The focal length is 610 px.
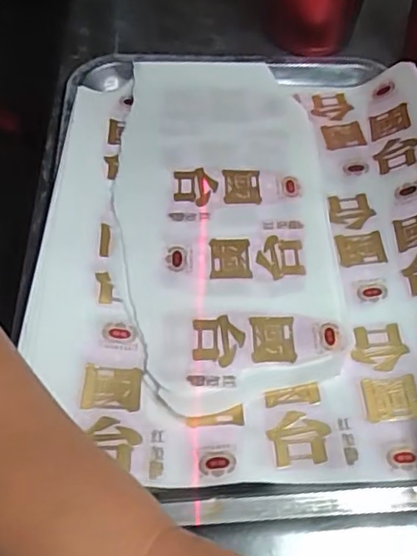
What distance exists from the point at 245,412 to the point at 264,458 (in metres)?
0.03

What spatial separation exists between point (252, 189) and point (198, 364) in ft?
0.45

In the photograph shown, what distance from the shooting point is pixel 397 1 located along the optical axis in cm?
57.5

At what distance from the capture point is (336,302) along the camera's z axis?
0.37m

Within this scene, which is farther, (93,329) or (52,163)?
(52,163)

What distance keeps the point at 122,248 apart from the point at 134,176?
0.209 ft

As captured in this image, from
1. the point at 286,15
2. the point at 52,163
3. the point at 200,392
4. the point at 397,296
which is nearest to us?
the point at 200,392

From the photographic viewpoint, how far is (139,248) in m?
0.39

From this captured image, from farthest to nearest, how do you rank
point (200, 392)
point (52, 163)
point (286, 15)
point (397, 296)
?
point (286, 15) → point (52, 163) → point (397, 296) → point (200, 392)

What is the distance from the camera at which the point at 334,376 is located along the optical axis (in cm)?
34.4

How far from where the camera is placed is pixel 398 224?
39.8 centimetres

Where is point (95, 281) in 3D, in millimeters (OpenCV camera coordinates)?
(-67, 2, 373)

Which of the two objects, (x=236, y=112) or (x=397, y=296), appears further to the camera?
(x=236, y=112)

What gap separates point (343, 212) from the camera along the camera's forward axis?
1.347ft

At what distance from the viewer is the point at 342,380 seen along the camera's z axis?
13.48 inches

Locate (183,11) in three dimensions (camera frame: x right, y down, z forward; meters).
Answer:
(-0.023, -0.247, 0.561)

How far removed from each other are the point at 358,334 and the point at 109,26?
344 millimetres

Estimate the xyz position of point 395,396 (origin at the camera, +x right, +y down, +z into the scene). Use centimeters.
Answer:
(10.7, 6.7, 33.7)

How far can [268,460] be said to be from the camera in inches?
12.60

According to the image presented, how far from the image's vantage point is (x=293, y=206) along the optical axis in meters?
0.41

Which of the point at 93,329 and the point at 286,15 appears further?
the point at 286,15

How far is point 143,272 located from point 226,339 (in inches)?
2.71

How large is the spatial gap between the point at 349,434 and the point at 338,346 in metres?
0.05
